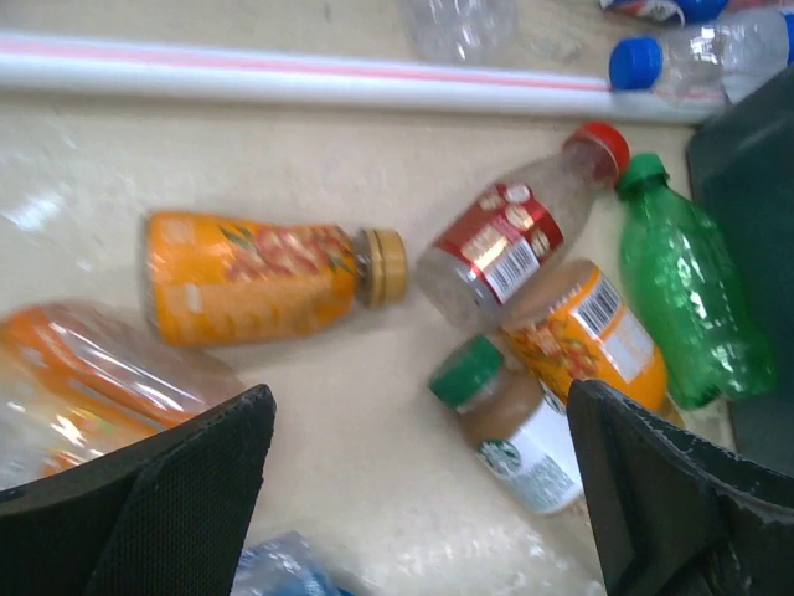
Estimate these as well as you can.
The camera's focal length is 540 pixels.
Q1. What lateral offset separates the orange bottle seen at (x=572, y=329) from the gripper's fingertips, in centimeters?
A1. right 6.6 cm

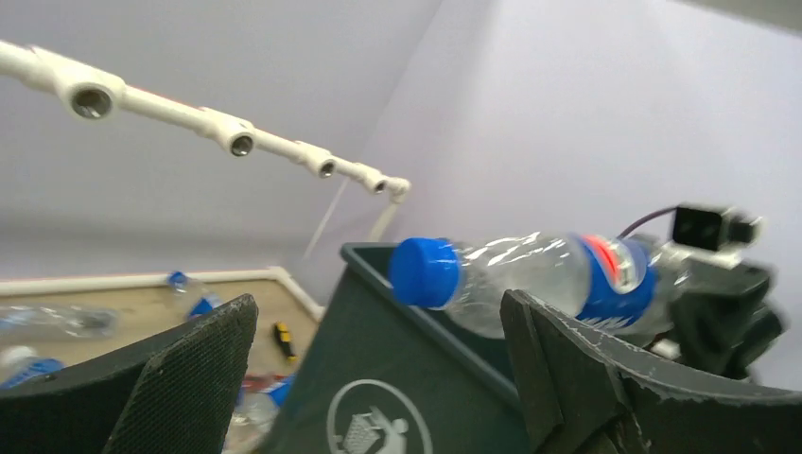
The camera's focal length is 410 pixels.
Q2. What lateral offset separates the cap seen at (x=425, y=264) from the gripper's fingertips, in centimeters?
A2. right 1.5 cm

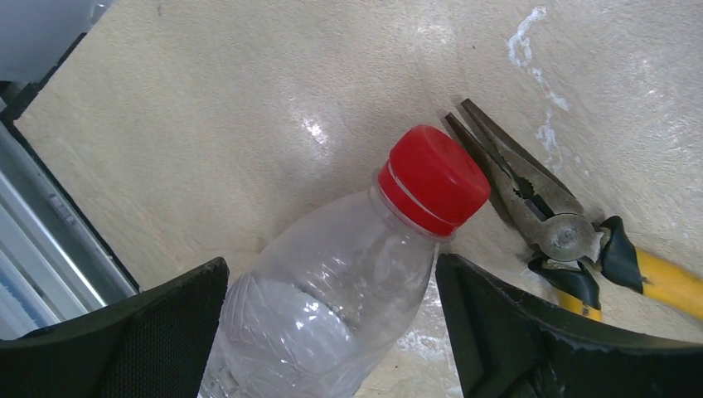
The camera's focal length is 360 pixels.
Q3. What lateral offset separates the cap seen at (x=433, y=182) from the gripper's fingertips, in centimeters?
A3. right 3.0 cm

